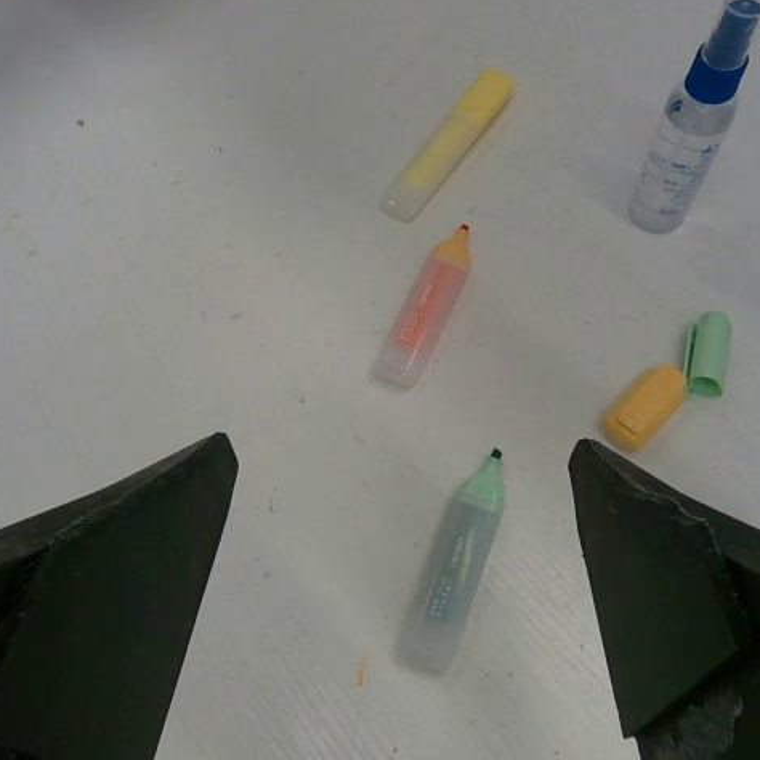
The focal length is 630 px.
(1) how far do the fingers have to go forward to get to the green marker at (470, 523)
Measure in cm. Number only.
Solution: 5.1
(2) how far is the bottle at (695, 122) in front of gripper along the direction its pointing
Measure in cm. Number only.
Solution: 19.5
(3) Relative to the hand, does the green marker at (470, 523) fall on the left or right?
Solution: right
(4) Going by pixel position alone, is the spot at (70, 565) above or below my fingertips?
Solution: below
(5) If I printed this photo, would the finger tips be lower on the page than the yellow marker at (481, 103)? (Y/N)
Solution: Y
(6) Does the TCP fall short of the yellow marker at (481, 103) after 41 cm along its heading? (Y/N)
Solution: N
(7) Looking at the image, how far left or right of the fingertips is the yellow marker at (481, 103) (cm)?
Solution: 3.8 right
